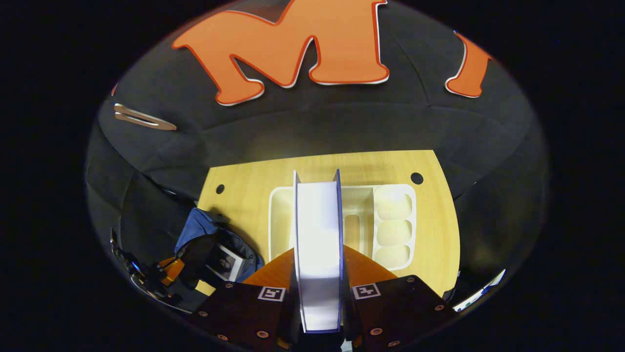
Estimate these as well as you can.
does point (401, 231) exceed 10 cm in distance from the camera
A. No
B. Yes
B.
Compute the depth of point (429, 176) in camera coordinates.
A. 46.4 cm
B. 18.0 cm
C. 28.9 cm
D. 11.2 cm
A.
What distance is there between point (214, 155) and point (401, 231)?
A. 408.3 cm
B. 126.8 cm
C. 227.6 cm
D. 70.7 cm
D.
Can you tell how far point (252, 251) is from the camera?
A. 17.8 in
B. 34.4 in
A.
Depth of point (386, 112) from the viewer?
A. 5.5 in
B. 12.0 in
B.
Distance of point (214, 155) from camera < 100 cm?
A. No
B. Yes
B.
